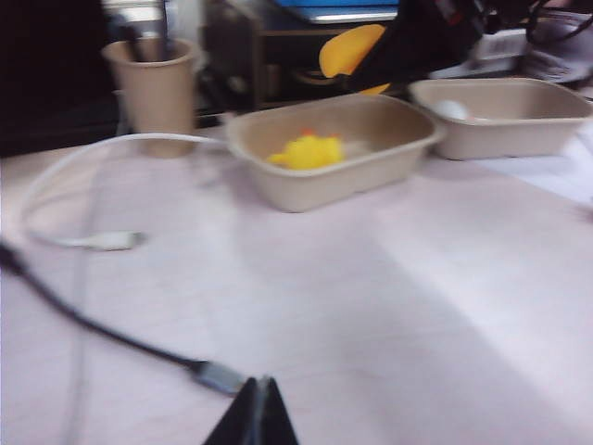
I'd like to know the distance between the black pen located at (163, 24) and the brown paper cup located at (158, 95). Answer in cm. Around 7.1 centimeters
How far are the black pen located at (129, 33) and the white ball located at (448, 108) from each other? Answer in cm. Around 30.5 centimeters
